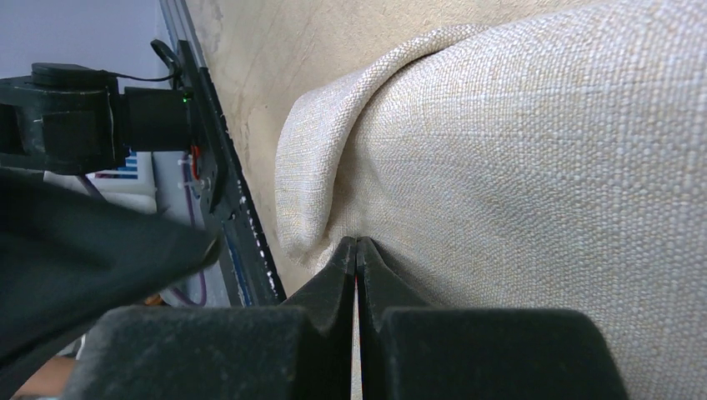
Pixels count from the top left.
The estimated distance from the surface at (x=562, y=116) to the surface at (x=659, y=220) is 0.025 meters.
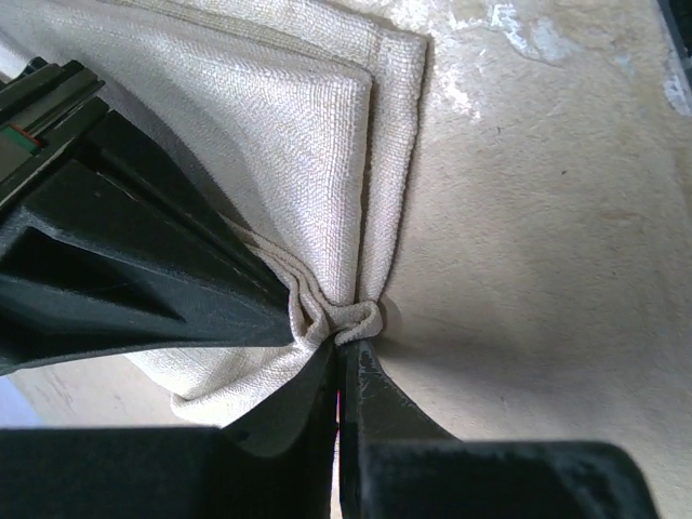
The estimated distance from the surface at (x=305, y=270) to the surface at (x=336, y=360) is 0.028 meters.
